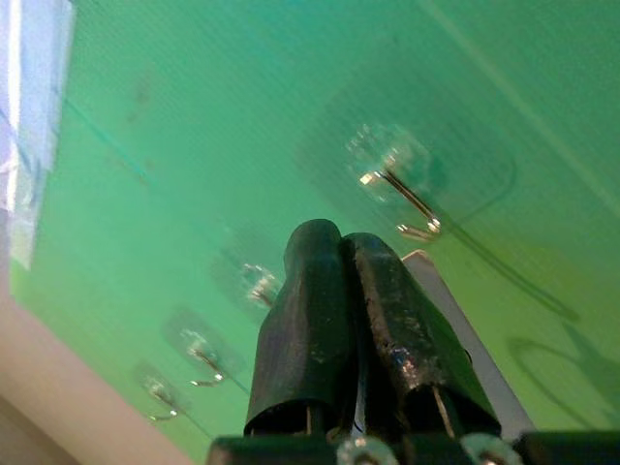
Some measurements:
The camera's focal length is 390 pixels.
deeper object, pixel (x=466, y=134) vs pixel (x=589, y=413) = pixel (x=589, y=413)
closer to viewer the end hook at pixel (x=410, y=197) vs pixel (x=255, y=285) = the end hook at pixel (x=410, y=197)
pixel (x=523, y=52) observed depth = 3.9 inches
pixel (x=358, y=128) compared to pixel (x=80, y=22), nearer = pixel (x=358, y=128)
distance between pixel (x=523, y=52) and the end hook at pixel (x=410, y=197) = 2.1 inches
